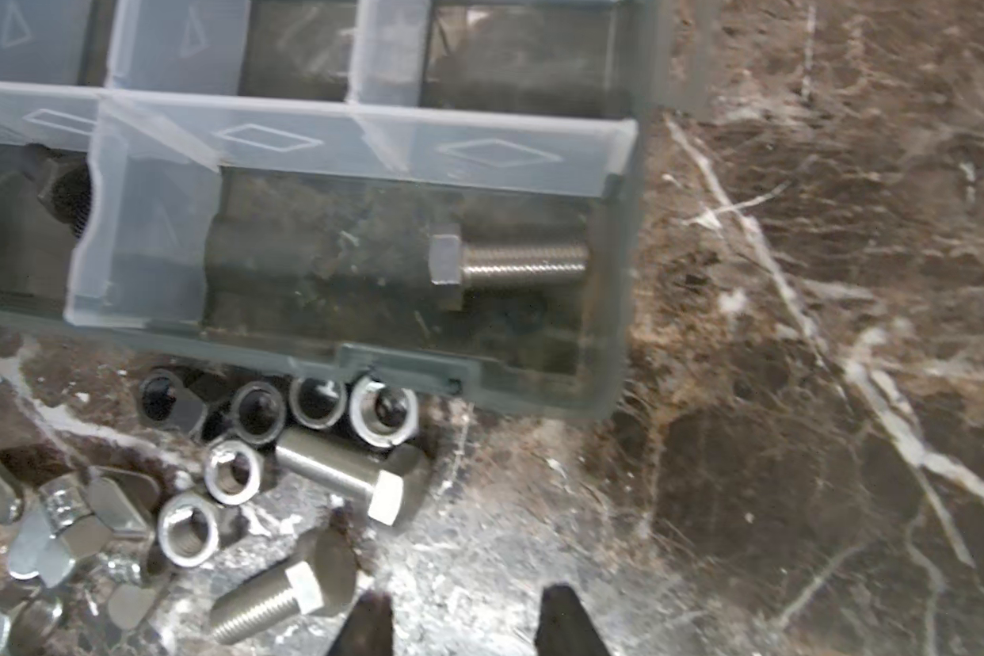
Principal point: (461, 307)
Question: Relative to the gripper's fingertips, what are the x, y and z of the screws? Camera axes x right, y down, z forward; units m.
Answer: -0.062, 0.037, 0.080

